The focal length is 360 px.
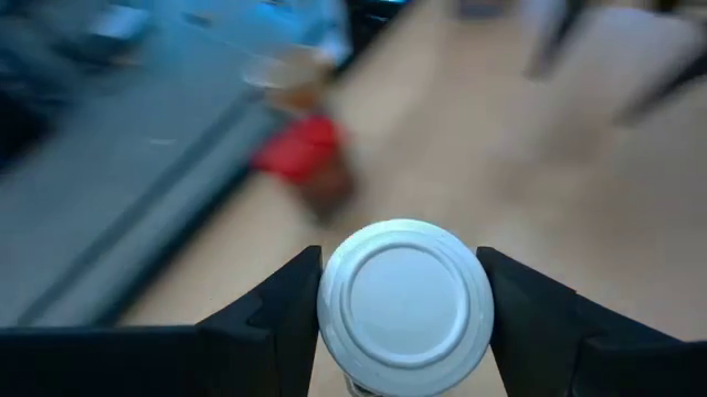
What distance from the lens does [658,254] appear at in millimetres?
263

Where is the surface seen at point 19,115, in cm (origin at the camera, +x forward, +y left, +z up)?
(198.4, 189.0, 48.9)

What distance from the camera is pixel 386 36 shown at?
49.4 cm

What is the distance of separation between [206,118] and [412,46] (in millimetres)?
1740

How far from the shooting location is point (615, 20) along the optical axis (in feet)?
1.363

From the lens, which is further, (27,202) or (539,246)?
(27,202)

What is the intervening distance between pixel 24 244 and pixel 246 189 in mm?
2012

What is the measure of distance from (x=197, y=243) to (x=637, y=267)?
1.273ft

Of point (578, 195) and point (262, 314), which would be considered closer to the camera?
point (262, 314)

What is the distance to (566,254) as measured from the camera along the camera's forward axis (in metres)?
0.278

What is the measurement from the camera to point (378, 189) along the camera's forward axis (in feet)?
1.173

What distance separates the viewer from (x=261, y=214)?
1.224 feet

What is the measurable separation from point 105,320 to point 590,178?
470 mm

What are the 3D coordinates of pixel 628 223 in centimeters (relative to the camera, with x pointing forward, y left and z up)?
(28.1, -21.5, -1.7)

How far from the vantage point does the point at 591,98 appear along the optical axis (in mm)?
360

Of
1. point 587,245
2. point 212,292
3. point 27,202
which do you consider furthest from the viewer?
point 27,202

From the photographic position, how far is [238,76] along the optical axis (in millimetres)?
2095
